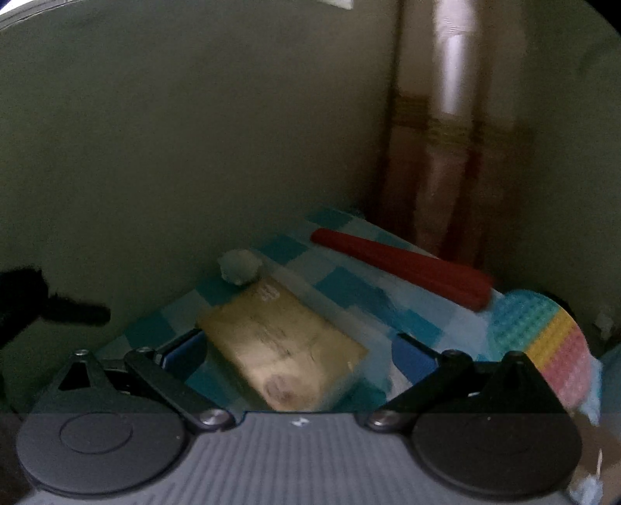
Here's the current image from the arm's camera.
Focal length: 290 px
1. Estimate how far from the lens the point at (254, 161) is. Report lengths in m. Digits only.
0.348
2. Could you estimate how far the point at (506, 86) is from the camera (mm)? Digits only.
323
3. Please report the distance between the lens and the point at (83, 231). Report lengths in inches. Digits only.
8.9
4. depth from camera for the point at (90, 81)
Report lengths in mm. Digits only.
158
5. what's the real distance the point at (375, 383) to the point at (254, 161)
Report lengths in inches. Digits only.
11.7
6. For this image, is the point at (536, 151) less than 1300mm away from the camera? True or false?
True.
